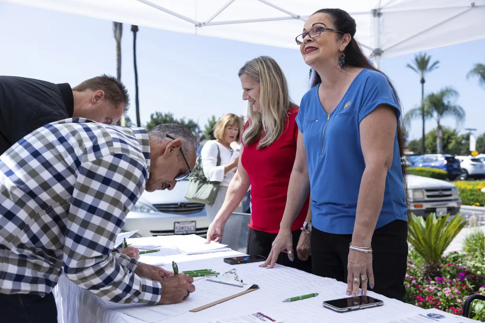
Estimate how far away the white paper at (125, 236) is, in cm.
264.1
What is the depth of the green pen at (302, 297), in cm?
146.1
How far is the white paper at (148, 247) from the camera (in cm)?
253.3
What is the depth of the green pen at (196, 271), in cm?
184.4
